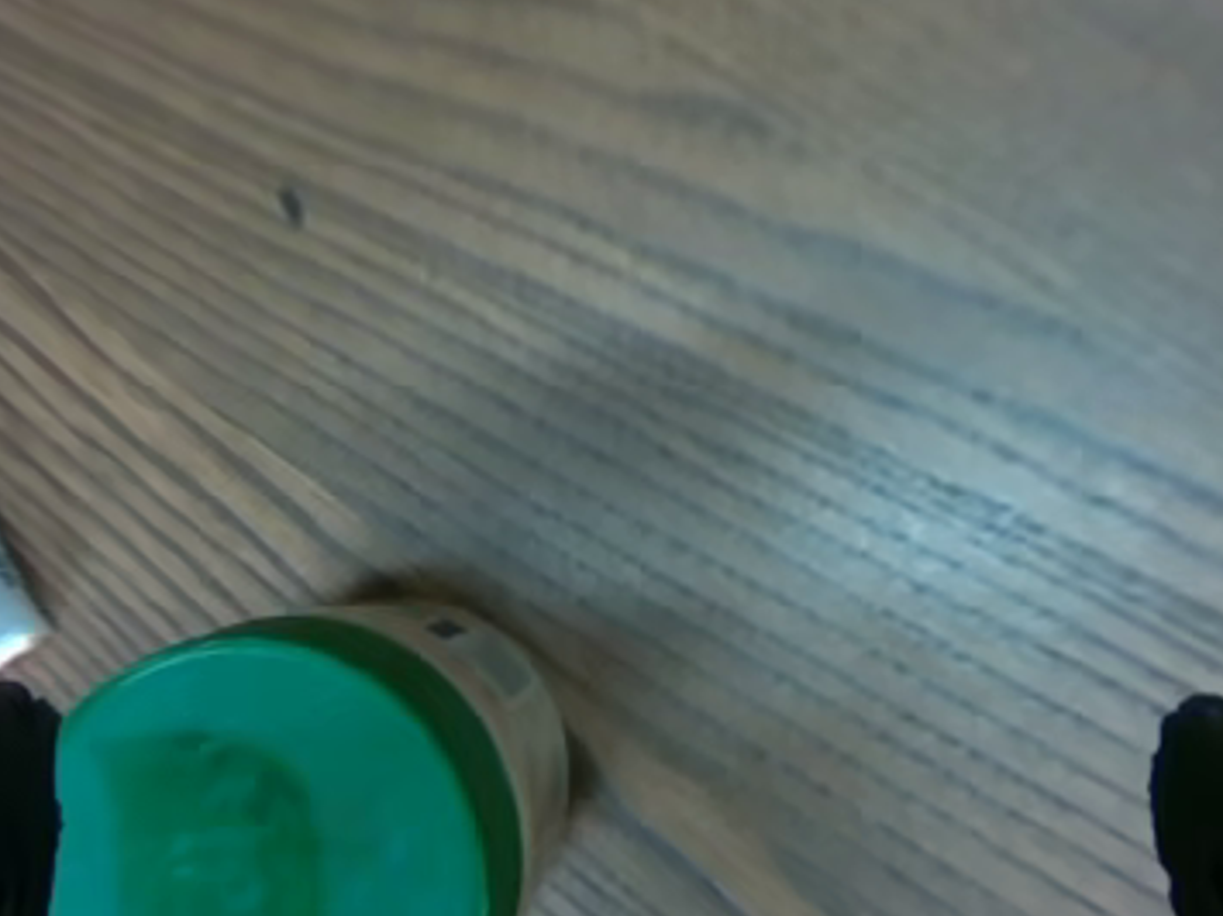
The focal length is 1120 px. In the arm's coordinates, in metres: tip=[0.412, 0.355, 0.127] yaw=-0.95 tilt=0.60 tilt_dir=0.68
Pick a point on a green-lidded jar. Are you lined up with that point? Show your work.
Green-lidded jar: at (315, 762)
Where the gripper would land if lowered vertically: (660, 627)
Gap right in the image ≈ -0.041 m
Gap up in the image ≈ -0.010 m
Image right, in the arm's axes = (cos(yaw), sin(yaw)) = (cos(-0.95), sin(-0.95)) = (0.582, -0.813)
Image up, in the arm's axes = (-sin(yaw), cos(yaw)) = (0.813, 0.582)
Move = gap right × image right + gap up × image up = -0.041 × (0.582, -0.813) + (-0.010) × (0.813, 0.582) = (-0.032, 0.028) m
New position = tip + move = (0.412, 0.355) + (-0.032, 0.028) = (0.380, 0.383) m
Distance to move = √((-0.032)² + 0.028²) = 0.043 m
Lined up (within 0.02 m)? 0.043 ≥ 0.02, so no
